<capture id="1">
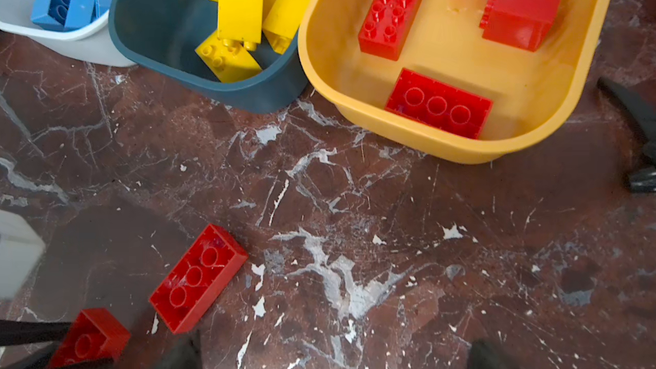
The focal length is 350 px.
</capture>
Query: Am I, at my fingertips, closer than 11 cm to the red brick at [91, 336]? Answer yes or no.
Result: no
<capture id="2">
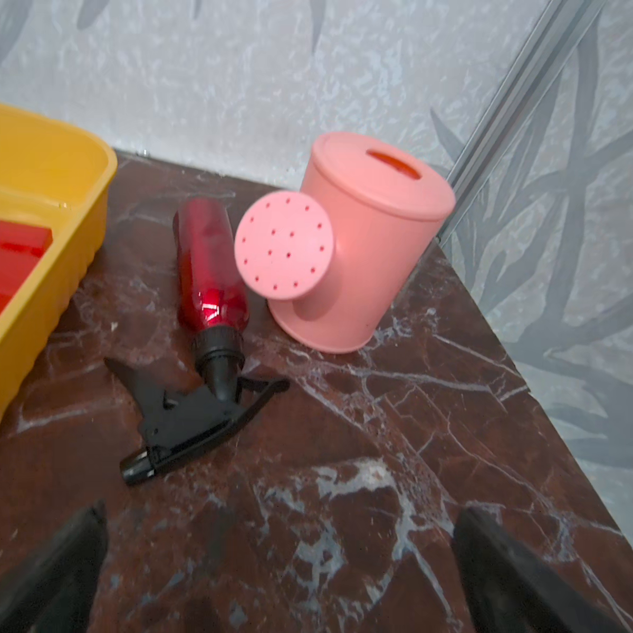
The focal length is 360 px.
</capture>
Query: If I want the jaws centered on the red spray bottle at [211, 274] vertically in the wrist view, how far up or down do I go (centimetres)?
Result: It's 0.7 cm up.
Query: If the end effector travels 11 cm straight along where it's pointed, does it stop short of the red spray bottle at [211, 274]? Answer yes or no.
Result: yes
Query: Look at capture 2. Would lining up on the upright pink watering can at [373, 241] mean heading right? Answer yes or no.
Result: yes
